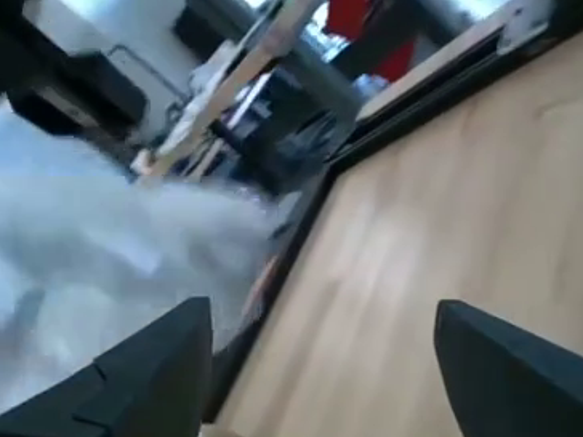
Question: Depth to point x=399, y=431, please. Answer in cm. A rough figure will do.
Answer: Roughly 32 cm from the viewpoint.

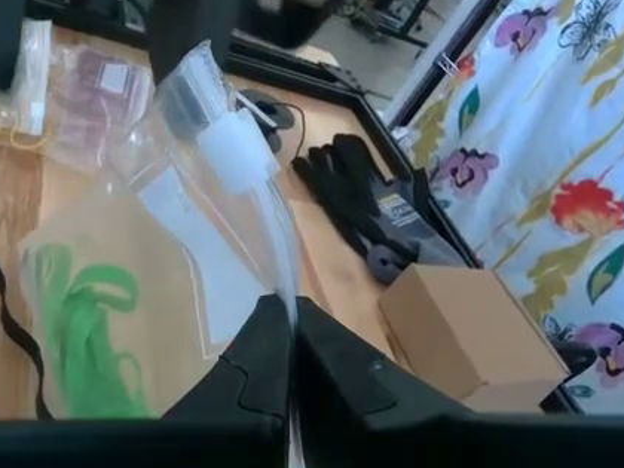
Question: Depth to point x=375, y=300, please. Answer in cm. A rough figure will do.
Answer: Roughly 43 cm from the viewpoint.

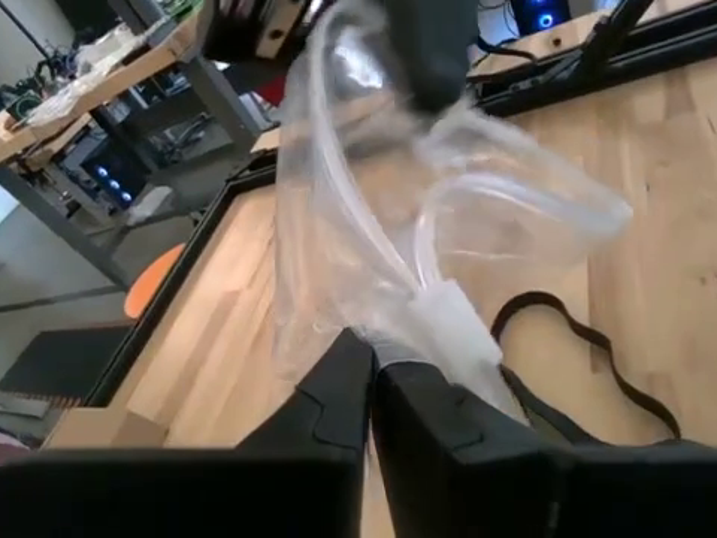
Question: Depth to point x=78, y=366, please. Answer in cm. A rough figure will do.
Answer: Roughly 232 cm from the viewpoint.

